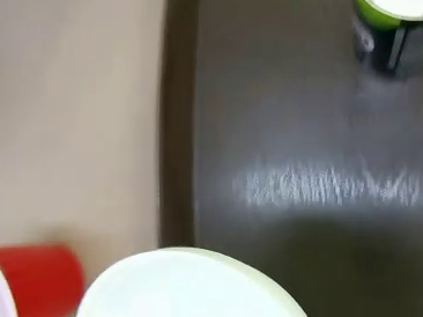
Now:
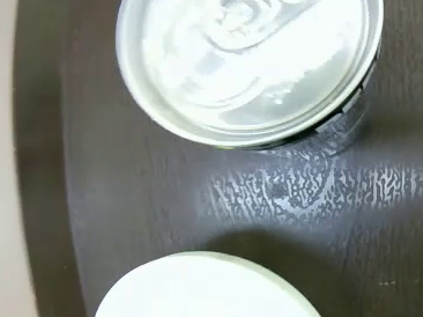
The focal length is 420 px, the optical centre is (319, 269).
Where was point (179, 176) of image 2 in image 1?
[292, 92]
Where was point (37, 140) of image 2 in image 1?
[176, 56]
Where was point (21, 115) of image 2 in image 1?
[167, 35]
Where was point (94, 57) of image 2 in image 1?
[229, 5]
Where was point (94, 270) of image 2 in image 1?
[207, 159]
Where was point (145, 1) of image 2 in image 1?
out of view
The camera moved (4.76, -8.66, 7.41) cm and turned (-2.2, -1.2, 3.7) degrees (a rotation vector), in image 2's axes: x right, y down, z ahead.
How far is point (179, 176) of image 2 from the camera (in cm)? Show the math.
In image 1: (292, 92)
Lens distortion: too large to triangulate
Estimated depth ≈ 19.6 cm
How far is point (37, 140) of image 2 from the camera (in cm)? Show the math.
In image 1: (176, 56)
Lens distortion: too large to triangulate
Estimated depth ≈ 18.8 cm
